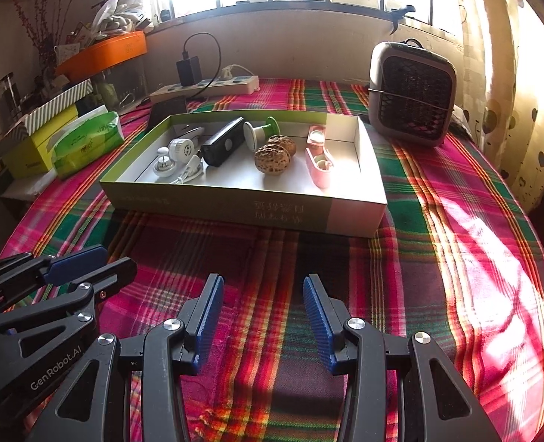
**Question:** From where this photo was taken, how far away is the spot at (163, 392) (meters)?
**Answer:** 0.044 m.

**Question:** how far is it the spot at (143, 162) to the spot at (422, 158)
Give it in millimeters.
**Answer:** 336 mm.

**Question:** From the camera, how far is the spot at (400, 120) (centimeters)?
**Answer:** 24.0 cm.

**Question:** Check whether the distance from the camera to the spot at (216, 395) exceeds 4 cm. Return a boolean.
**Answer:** True

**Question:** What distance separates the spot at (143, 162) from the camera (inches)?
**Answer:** 9.0 in.

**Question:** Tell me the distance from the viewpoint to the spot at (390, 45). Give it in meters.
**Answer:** 0.187 m.

